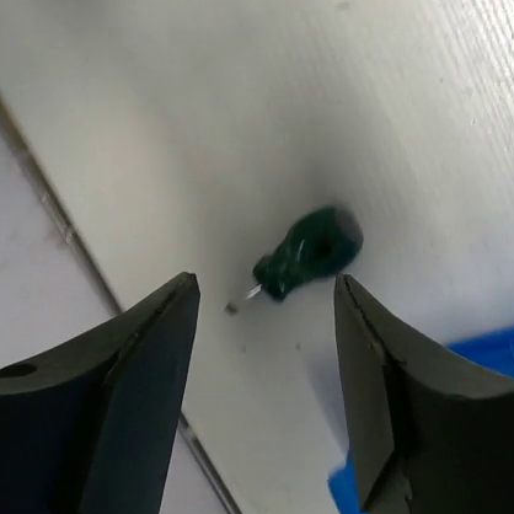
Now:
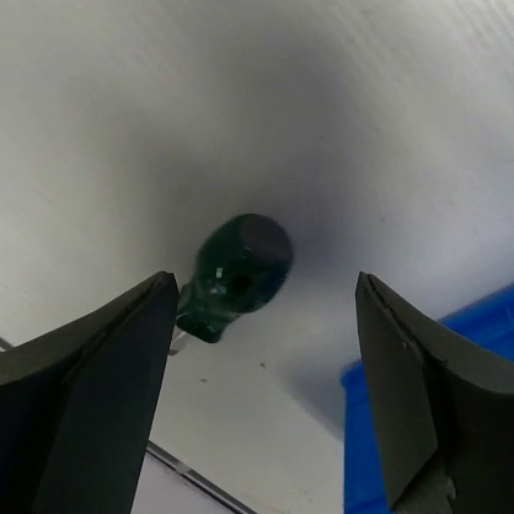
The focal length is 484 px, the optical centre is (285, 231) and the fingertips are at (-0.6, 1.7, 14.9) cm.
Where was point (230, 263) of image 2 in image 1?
[319, 233]
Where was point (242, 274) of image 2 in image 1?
[325, 243]
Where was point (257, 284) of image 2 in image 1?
[334, 253]
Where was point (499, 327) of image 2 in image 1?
[501, 351]
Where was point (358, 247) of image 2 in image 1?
[408, 259]
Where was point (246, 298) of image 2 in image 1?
[326, 261]
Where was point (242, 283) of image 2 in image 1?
[324, 250]
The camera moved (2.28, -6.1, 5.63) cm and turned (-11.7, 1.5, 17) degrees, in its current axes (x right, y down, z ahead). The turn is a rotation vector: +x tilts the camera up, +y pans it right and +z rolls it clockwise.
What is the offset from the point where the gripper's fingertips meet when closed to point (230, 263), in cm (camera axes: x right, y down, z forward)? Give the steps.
Same point in image 1: (319, 233)
Lens distortion: small
Without the rotation = (319, 233) rotated by (11.7, -1.5, -17) degrees = (291, 126)
Disparity in y = 126 - 263 = -137 px
Pixels from centre = 126 - 231 = -105 px
Depth = (focal length * move down - pixels from centre * move ahead) / disparity = (484 * (-6.1) - (-105) * 5.63) / (-137) = (-2952.4 - (-591.15)) / (-137) = -2361.25 / (-137) = 17.2 cm
Right of the camera = (x - centre x) * depth / focal length = (230 - 285) * 17.2 / 484 = -2.0 cm
Down from the camera = (y - centre y) * depth / focal length = (263 - 231) * 17.2 / 484 = 1.1 cm
Offset = (right, down, depth) - fingertips = (-2.0, 1.1, 17.2) - (-0.6, 1.7, 14.9) = (-1.4, -0.6, 2.3) cm
Would the fingertips close on that exact spot? no
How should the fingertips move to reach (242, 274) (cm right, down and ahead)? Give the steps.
Same point in image 1: (325, 243)
Lens distortion: small
Without the rotation = (325, 243) rotated by (11.7, -1.5, -17) degrees = (300, 134)
Disparity in y = 134 - 274 = -140 px
Pixels from centre = 134 - 231 = -97 px
Depth = (focal length * move down - pixels from centre * move ahead) / disparity = (484 * (-6.1) - (-97) * 5.63) / (-140) = (-2952.4 - (-546.11)) / (-140) = -2406.29 / (-140) = 17.2 cm
Right of the camera = (x - centre x) * depth / focal length = (242 - 285) * 17.2 / 484 = -1.5 cm
Down from the camera = (y - centre y) * depth / focal length = (274 - 231) * 17.2 / 484 = 1.5 cm
Offset = (right, down, depth) - fingertips = (-1.5, 1.5, 17.2) - (-0.6, 1.7, 14.9) = (-0.9, -0.2, 2.3) cm
Would the fingertips close on that exact spot? maybe
